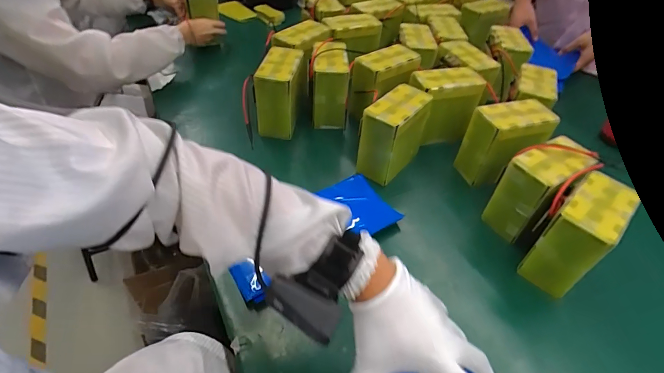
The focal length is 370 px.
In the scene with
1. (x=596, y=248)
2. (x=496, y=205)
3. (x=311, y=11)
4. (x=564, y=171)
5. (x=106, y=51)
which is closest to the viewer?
(x=596, y=248)

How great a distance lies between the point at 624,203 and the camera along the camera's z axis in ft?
1.721

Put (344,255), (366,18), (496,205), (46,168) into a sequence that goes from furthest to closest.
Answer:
(366,18)
(496,205)
(344,255)
(46,168)

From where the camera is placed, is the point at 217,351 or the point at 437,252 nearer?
the point at 217,351

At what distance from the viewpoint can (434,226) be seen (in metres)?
0.672

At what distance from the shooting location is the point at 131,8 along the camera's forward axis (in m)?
1.092

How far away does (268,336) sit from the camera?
19.79 inches

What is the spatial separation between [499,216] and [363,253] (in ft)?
1.307

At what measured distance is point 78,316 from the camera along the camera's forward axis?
1270 millimetres

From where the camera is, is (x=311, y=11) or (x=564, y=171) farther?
(x=311, y=11)

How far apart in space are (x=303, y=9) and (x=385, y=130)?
643mm

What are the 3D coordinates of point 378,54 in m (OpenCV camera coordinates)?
(0.104, -0.295, 0.820)

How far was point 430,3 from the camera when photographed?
3.441ft

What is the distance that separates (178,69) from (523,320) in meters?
0.913

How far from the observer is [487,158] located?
0.689 metres

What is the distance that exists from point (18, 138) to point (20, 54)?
0.727m

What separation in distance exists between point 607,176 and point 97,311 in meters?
1.495

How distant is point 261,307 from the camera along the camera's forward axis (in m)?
0.539

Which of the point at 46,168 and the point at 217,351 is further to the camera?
the point at 217,351

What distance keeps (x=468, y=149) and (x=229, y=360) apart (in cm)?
55.7

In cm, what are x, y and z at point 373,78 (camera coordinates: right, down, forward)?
(8.7, -22.6, 76.8)

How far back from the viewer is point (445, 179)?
752 millimetres

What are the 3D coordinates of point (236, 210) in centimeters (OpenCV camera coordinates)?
(-8.3, 2.1, 32.0)
